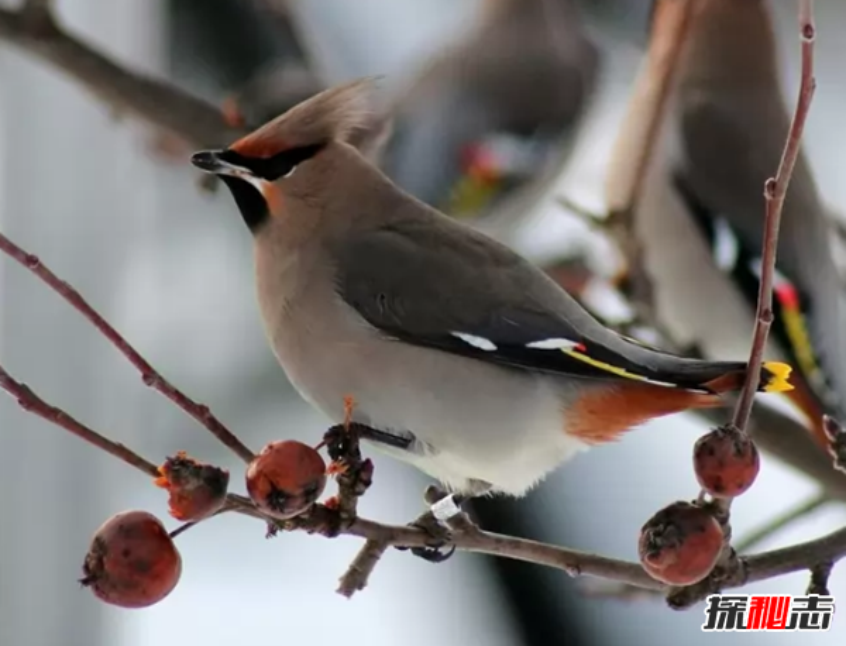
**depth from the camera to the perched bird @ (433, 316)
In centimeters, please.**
roughly 57.2 cm

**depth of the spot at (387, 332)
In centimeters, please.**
roughly 57.5 cm

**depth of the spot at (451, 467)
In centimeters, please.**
roughly 58.6 cm

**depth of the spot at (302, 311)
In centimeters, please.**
roughly 58.4 cm

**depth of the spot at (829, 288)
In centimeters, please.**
roughly 75.9 cm

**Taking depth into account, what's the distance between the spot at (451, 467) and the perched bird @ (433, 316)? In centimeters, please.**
roughly 4.7 cm

